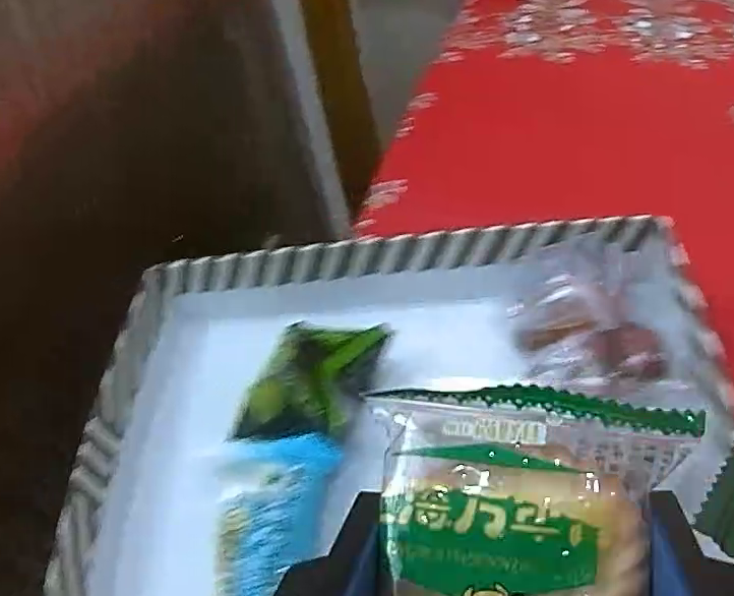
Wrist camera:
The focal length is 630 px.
Depth of the red flowered cloth located at [623, 134] from the viewer (inches)? Use a full sentence. The red flowered cloth located at [623, 134] lies at roughly 13.7 in from the camera.
Which would the camera see as farther away: the blue packet located at [267, 520] or the green candy located at [309, 374]? Use a full sentence. Measured from the camera, the farther of the blue packet located at [267, 520] and the green candy located at [309, 374] is the green candy.
Which is more close to camera, the spot at [12, 199] or the striped tray located at [419, 250]? Use a full sentence. Between the spot at [12, 199] and the striped tray located at [419, 250], the one closer to the camera is the striped tray located at [419, 250].
distance camera the spot at [663, 175]
(in inches) Use a full sentence. The distance from the camera to the spot at [663, 175] is 12.4 in.
Please tell me the depth of the spot at [246, 205] as seen from the camera. (in inches) Use a full sentence. From the lens, the spot at [246, 205] is about 25.6 in away.
I want to know how far the blue packet located at [267, 520] is from the striped tray located at [419, 250]. (in inches) Use a full sentence. The distance of the blue packet located at [267, 520] from the striped tray located at [419, 250] is about 4.8 in.
